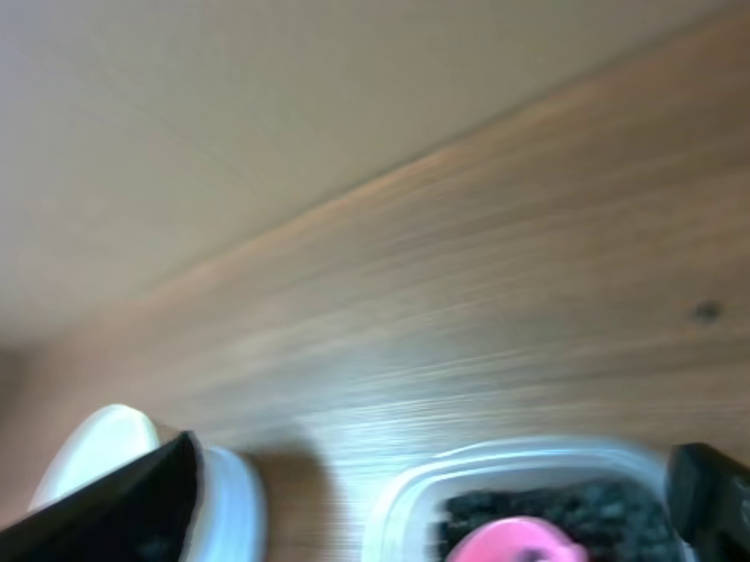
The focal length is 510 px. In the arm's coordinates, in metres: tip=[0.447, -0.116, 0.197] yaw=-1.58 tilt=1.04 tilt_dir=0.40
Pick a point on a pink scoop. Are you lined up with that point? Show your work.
Pink scoop: at (517, 539)
Going straight down, the gripper lands at: (685, 516)
Error right in the picture ≈ -0.070 m
Error up in the picture ≈ -0.011 m
Picture right, in the arm's axes = (cos(yaw), sin(yaw)) = (cos(-1.58), sin(-1.58)) = (-0.009, -1.000)
Picture up, in the arm's axes = (-sin(yaw), cos(yaw)) = (1.000, -0.009)
Move = error right × picture right + error up × picture up = -0.070 × (-0.009, -1.000) + (-0.011) × (1.000, -0.009) = (-0.010, 0.070) m
Goal = tip + move = (0.447, -0.116) + (-0.010, 0.070) = (0.437, -0.046) m
Length of the move = √((-0.010)² + 0.070²) = 0.071 m
Lined up (within 0.02 m)? 0.071 ≥ 0.02, so no
